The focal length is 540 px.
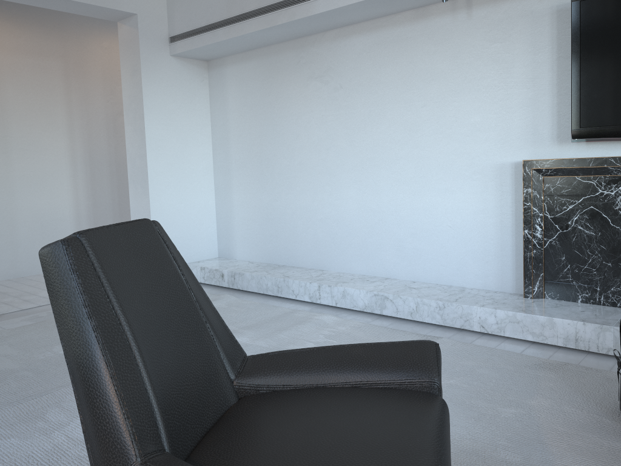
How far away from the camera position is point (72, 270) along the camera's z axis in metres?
1.03

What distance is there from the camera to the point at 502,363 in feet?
8.05

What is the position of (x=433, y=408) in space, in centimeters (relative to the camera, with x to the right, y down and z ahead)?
(28, 46, 124)

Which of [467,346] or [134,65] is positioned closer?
[467,346]

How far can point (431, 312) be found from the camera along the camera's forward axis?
304 cm

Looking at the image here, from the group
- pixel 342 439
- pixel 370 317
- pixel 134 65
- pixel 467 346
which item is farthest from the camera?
pixel 134 65

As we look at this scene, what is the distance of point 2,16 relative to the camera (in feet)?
16.1

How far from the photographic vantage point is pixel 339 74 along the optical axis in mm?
3787

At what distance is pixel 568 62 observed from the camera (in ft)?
9.24

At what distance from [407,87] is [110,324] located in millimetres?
2803

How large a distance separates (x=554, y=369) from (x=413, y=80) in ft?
6.24

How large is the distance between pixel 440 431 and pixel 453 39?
8.60 feet

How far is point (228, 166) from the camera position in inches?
183

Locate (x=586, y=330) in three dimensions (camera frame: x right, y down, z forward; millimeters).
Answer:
(1292, 556, 2514)

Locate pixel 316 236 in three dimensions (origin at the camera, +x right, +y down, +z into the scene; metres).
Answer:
(0.04, 0.19, 4.07)

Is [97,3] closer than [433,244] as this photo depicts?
No

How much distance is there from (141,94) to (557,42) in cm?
299

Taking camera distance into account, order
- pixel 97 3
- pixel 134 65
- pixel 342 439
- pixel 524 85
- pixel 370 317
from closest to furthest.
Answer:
pixel 342 439 → pixel 524 85 → pixel 370 317 → pixel 97 3 → pixel 134 65

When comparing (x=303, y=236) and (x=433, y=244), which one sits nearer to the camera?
(x=433, y=244)

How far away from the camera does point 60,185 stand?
536 cm

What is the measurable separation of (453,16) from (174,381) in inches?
110

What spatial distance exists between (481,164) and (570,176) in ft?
1.68

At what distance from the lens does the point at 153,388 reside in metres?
1.07
